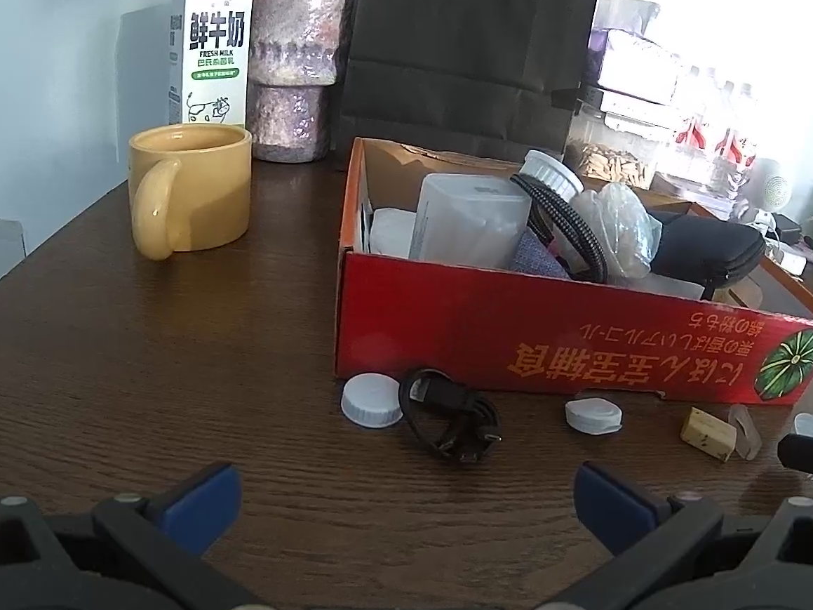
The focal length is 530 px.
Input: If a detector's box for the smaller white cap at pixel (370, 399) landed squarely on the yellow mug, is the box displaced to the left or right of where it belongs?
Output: Left
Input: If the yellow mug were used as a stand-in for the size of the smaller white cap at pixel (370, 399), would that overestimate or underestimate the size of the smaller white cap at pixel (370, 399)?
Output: Overestimate
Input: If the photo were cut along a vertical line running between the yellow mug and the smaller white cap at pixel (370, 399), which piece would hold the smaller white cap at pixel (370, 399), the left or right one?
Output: Right
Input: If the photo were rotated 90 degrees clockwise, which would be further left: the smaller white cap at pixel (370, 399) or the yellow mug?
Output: The smaller white cap
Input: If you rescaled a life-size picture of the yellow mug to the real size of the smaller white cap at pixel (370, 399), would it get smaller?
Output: Yes
